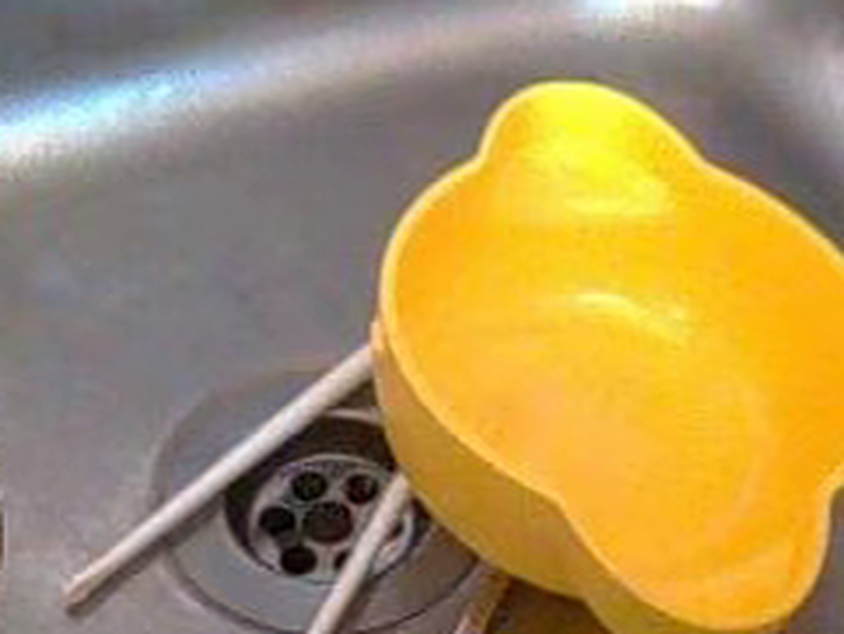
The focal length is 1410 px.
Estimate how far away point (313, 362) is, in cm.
35.3
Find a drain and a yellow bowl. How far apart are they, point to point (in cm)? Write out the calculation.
Drain: pixel (281, 530), depth: about 32.7 cm
Yellow bowl: pixel (632, 362), depth: about 29.9 cm
Offset in the image plane: about 8.5 cm
Depth offset = 32.7 - 29.9 = 2.8 cm
Distance = sqrt(offset in the image plane^2 + depth offset^2) = sqrt(8.5^2 + 2.8^2) = 8.9 cm
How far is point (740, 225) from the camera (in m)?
0.308
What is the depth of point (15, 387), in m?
0.346
